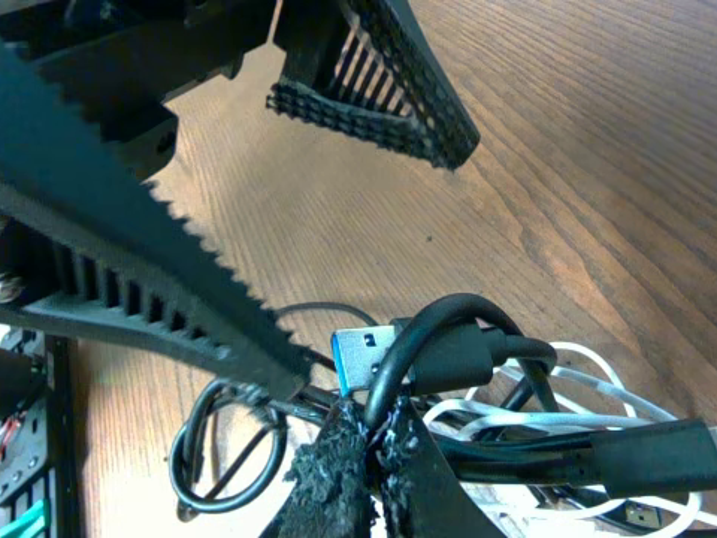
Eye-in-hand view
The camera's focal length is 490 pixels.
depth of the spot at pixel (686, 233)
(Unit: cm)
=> 25.1 centimetres
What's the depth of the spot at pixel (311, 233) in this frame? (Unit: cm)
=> 39.5 centimetres
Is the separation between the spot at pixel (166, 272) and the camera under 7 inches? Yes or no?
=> Yes
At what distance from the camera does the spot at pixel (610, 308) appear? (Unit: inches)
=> 10.0 inches
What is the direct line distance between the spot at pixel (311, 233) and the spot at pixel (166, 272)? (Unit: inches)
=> 12.5 inches
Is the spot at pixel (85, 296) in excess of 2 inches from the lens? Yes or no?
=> Yes
